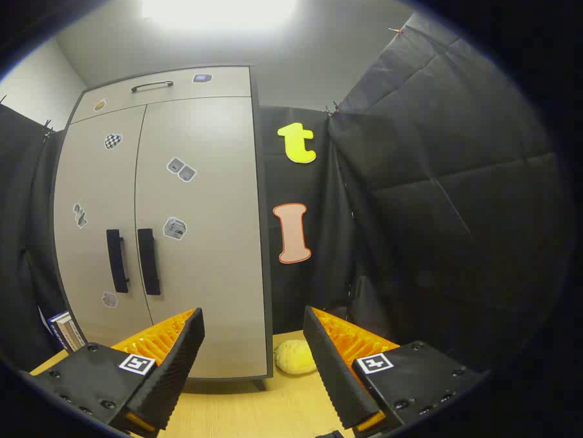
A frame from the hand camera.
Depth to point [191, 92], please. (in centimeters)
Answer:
I'd say 36 cm.
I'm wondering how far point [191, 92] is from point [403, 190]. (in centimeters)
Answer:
I get 68 cm.
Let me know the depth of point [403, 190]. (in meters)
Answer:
Roughly 0.62 m from the viewpoint.
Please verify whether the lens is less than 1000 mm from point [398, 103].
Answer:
Yes
